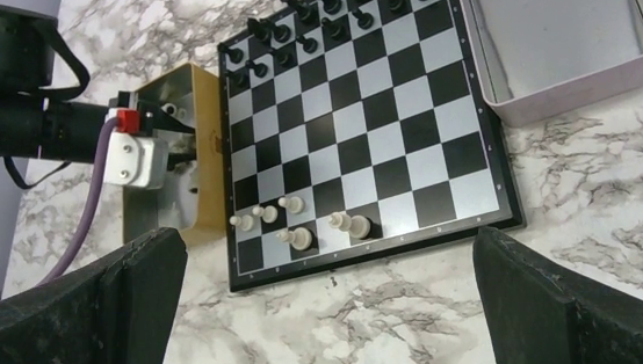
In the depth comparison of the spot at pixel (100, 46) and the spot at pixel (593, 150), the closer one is the spot at pixel (593, 150).
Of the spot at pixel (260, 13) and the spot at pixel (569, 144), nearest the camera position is the spot at pixel (569, 144).
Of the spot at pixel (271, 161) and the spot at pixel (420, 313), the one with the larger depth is the spot at pixel (271, 161).
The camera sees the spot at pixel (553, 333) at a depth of 0.09 metres.
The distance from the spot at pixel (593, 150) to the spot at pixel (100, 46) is 0.69 metres.
